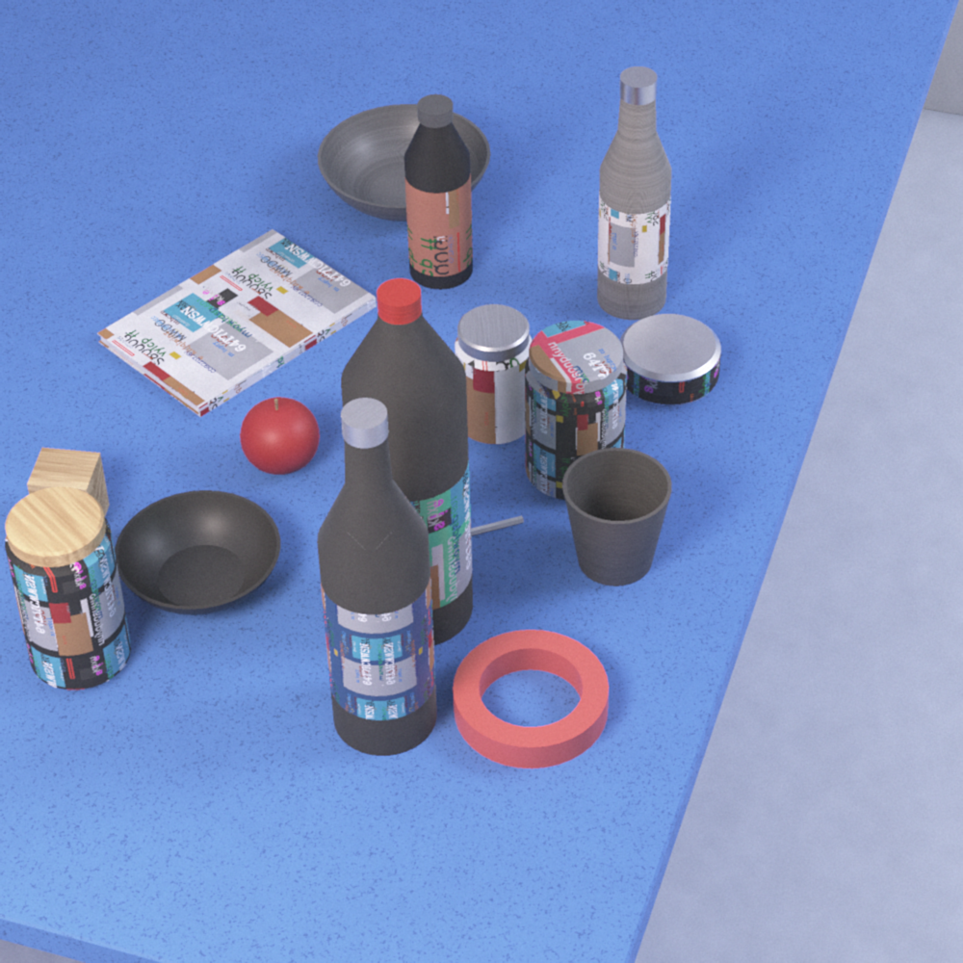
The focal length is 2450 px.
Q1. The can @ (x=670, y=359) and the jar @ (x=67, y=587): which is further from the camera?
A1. the can

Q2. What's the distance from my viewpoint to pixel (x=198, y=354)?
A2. 2.07 m

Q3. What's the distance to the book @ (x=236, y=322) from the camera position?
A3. 2.10 m

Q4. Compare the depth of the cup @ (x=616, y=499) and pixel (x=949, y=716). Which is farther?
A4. pixel (x=949, y=716)

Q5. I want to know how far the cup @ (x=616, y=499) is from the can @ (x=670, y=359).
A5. 0.17 m

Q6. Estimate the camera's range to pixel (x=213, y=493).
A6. 1.92 m

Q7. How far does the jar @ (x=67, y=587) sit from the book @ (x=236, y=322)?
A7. 0.43 m

